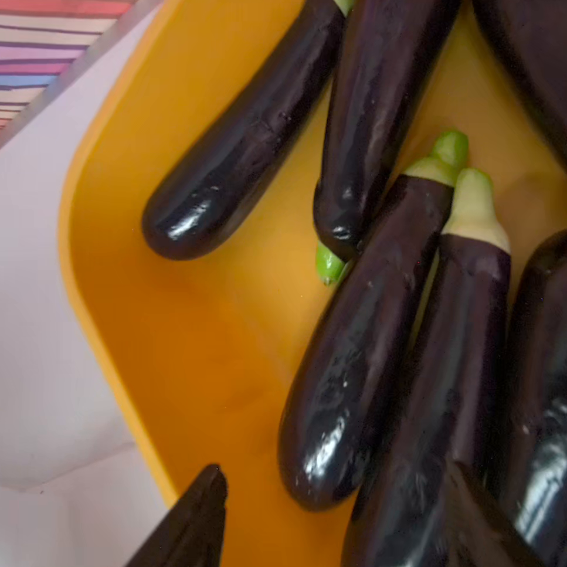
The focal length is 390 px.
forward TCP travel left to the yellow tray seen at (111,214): 11.3 centimeters
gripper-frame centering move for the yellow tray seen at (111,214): left: 10.8 centimeters; up: 2.3 centimeters
